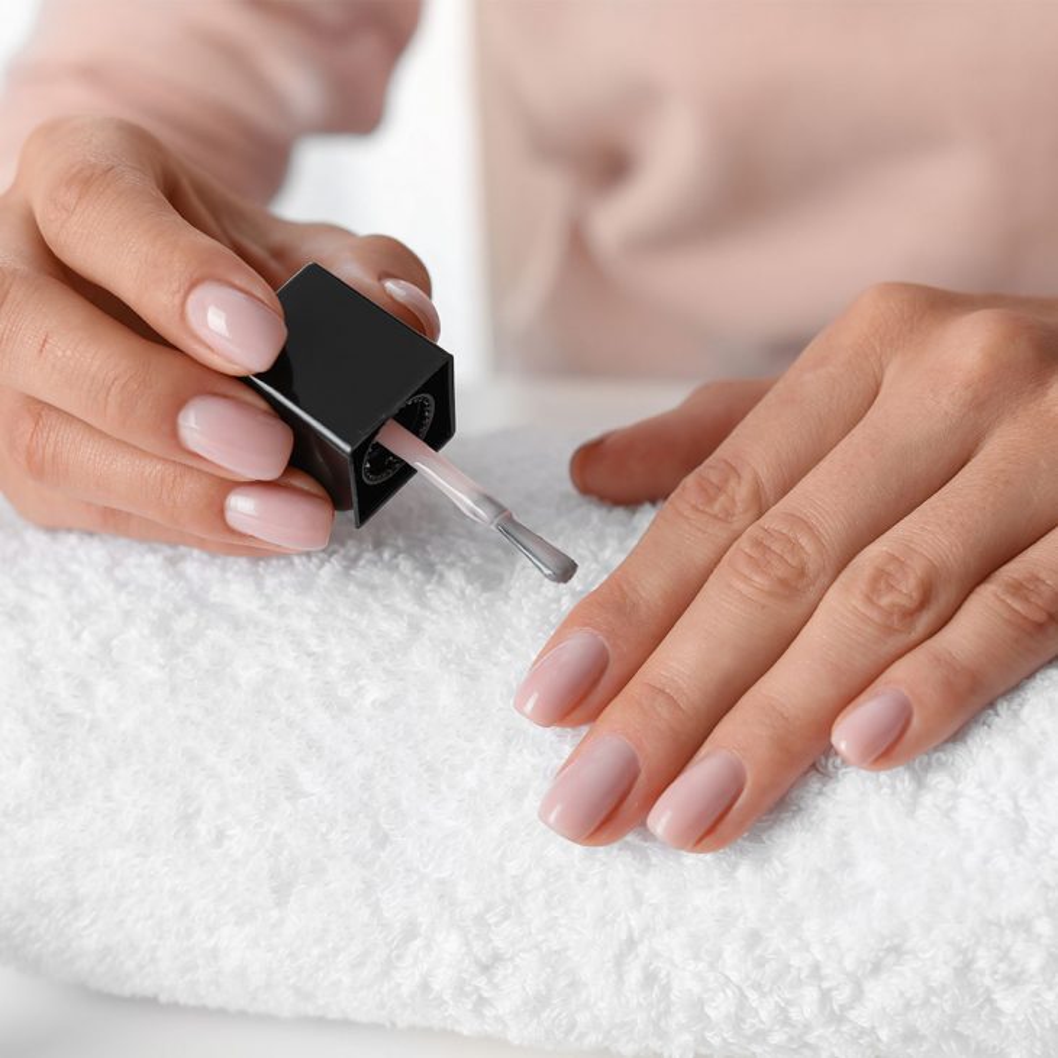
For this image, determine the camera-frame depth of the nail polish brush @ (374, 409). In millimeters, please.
about 258 mm
